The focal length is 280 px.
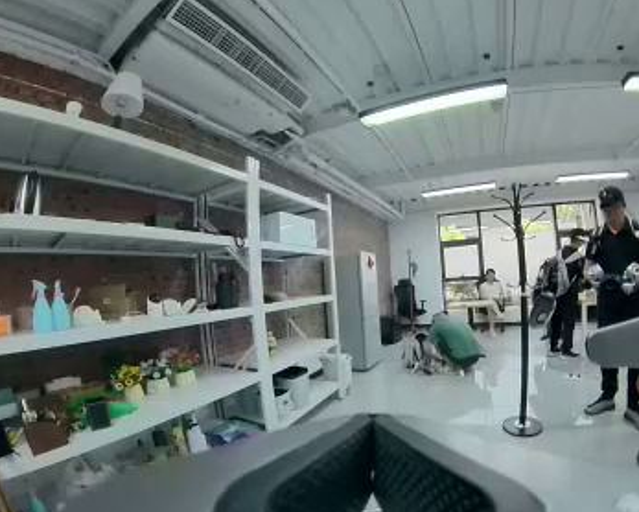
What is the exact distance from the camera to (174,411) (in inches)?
45.11

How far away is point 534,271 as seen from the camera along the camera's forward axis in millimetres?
4654

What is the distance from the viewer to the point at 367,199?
466.2cm

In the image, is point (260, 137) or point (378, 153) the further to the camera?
point (378, 153)

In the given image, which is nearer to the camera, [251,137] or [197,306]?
[197,306]

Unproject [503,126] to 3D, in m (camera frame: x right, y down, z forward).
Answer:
(2.080, -1.613, 2.718)

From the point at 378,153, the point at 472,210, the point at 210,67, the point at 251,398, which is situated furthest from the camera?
the point at 472,210

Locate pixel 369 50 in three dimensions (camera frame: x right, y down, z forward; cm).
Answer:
(31.4, -158.1, 189.4)

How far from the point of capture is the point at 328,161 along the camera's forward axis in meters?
3.342

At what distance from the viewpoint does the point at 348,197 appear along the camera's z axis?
453.7cm

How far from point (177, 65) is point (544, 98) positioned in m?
3.169

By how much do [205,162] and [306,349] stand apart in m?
1.512

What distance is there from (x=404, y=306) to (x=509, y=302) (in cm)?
222.1

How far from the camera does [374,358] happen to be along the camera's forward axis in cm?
334.4

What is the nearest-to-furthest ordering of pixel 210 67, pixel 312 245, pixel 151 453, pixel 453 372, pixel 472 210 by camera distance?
pixel 151 453, pixel 210 67, pixel 312 245, pixel 453 372, pixel 472 210

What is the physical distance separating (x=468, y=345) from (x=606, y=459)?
1.830m

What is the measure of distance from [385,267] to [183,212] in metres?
4.555

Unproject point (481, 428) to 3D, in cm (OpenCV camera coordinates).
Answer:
(109.9, 120.2, 149.6)

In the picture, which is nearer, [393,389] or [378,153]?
[393,389]

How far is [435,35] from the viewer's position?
167.2 cm

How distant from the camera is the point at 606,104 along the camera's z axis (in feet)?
6.118

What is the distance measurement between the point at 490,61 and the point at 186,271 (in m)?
2.907

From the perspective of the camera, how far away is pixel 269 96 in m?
2.116
